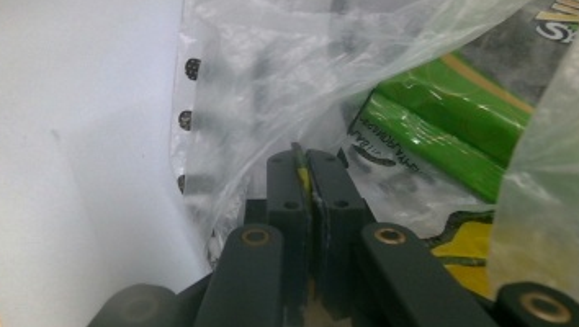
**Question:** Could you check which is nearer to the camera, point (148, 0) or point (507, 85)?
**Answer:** point (507, 85)

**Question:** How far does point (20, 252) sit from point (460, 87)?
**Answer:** 0.138 meters

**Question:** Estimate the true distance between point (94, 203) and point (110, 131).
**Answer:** 0.027 meters

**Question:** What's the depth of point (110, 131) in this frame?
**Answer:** 0.123 meters

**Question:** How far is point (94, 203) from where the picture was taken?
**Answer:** 0.112 meters

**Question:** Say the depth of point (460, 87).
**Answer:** 0.097 meters

